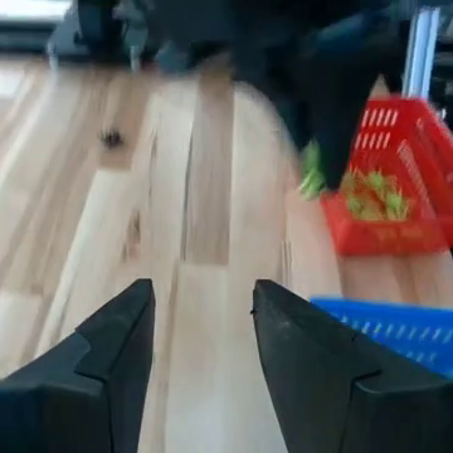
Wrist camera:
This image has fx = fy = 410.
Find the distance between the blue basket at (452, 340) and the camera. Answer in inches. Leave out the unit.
9.7

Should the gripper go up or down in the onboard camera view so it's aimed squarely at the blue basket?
down

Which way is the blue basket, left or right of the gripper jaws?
right

